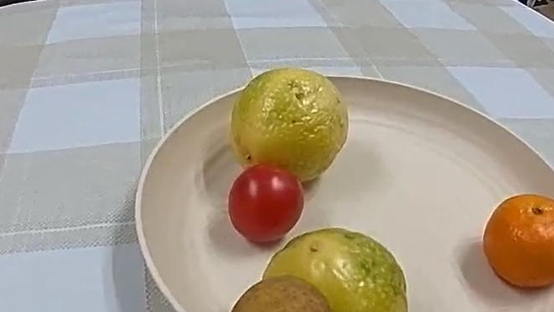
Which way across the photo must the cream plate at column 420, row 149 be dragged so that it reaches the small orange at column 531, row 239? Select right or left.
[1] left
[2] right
[2] right
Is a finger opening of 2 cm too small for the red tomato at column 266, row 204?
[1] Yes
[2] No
[1] Yes
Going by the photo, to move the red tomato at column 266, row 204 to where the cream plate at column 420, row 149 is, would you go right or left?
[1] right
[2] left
[1] right
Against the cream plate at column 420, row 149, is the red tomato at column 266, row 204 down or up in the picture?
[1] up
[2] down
[2] down
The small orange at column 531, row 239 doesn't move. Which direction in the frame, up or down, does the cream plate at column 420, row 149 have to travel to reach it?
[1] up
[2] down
[2] down
